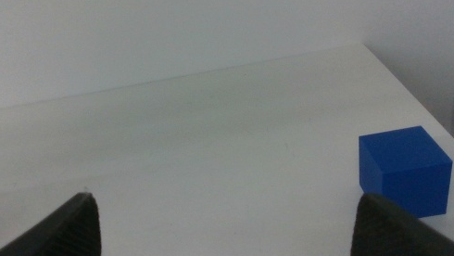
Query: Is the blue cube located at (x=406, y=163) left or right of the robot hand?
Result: Right.
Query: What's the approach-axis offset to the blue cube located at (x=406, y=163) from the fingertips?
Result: About 16.3 centimeters.
